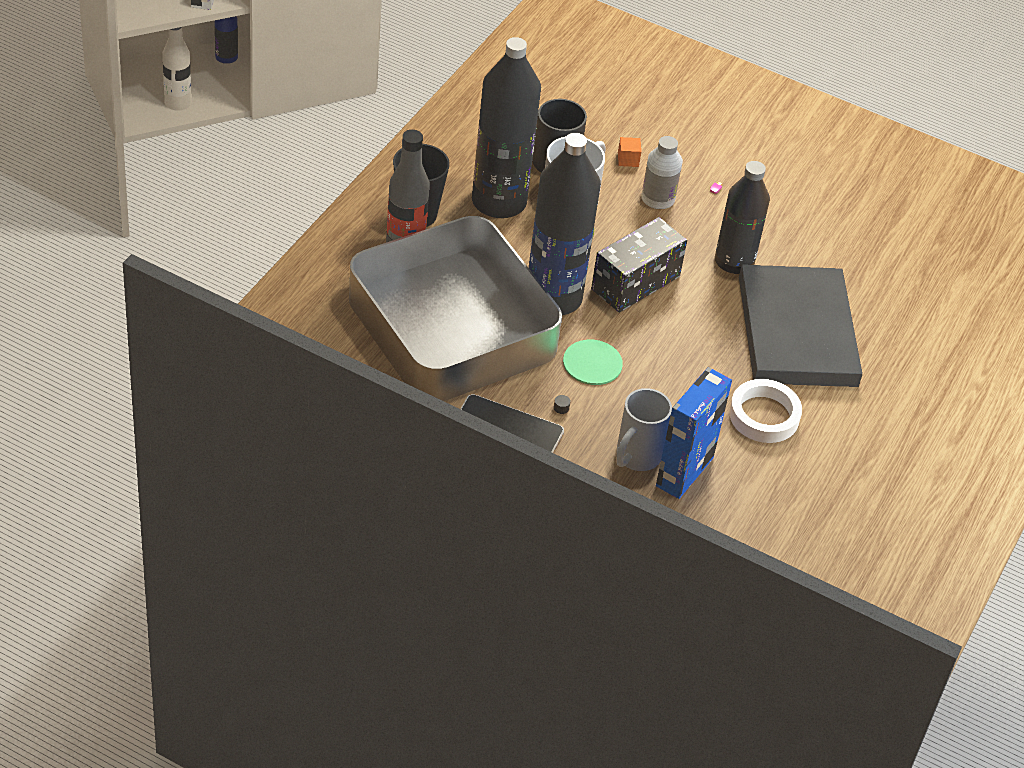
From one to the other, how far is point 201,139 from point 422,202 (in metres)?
1.692

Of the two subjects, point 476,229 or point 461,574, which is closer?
point 461,574

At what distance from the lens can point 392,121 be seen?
4.841m

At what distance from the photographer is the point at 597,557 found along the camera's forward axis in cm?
270.6

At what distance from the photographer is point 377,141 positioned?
479.1 centimetres

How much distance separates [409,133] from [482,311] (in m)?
0.291

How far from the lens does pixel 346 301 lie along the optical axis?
3190 mm

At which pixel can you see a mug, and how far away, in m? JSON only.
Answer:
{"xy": [643, 429], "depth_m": 2.950}

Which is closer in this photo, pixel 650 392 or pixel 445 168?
pixel 650 392

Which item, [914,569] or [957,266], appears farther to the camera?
[957,266]

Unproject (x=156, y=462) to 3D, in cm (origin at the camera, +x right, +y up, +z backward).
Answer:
(-51.3, -11.3, -308.0)

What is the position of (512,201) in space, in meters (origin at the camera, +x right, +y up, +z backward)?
(0.001, 0.284, -3.319)

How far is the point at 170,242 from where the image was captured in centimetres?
451.9

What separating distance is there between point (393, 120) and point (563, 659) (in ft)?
7.247

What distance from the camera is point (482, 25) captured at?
5.103 metres

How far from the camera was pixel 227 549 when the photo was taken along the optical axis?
313.6 cm

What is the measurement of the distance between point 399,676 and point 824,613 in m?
0.799

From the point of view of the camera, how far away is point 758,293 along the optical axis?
3.234 meters
